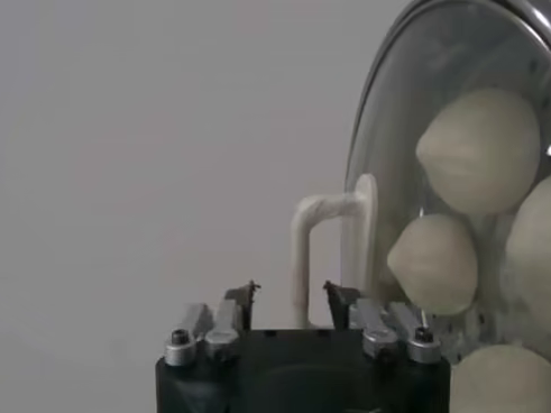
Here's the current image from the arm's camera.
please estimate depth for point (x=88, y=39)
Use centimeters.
53.6 centimeters.
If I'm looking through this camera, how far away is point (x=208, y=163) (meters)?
0.544 meters.
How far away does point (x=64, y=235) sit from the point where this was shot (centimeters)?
51.0 centimeters.
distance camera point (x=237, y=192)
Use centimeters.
54.4 centimeters.
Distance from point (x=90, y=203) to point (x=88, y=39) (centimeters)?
24.0 centimeters.
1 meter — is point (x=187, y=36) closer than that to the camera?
Yes.
